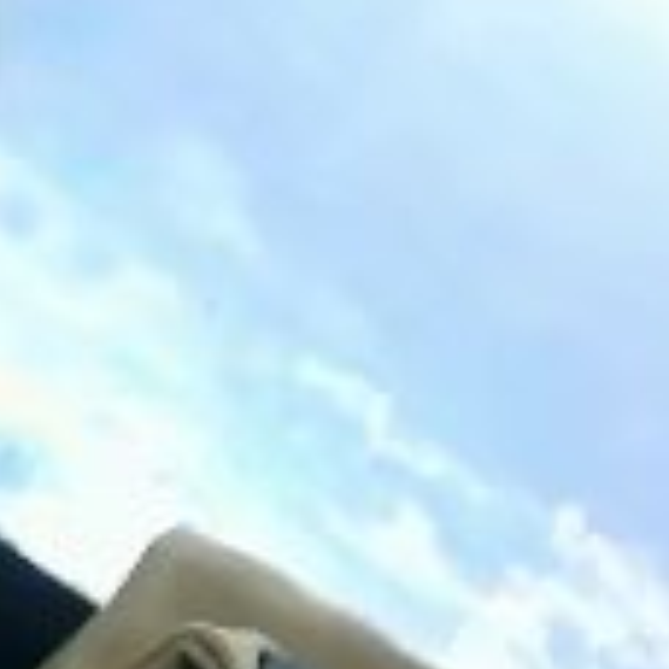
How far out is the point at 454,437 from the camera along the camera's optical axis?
356 mm

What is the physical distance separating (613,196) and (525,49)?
5.1 cm

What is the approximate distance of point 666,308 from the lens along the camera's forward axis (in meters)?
0.401

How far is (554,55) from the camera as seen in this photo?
0.427 meters

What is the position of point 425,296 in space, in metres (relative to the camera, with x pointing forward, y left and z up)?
(0.371, -0.023, 0.010)

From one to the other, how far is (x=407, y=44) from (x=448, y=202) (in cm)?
5.0

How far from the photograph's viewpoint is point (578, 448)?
36.9 cm

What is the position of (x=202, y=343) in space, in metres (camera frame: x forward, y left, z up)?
(0.339, 0.032, -0.002)

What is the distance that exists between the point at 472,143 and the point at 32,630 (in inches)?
7.38

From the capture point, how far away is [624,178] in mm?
417

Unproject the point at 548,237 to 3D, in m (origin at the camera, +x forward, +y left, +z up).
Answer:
(0.396, -0.058, 0.026)

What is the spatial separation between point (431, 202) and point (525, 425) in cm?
6.6

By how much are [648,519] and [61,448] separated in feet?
0.506

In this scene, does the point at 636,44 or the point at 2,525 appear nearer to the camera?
the point at 2,525

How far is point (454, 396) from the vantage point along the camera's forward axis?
14.22 inches

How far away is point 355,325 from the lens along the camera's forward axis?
0.359 metres

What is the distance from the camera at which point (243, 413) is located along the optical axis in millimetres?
335

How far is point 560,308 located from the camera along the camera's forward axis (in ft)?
1.270

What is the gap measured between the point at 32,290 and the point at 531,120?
0.160 meters
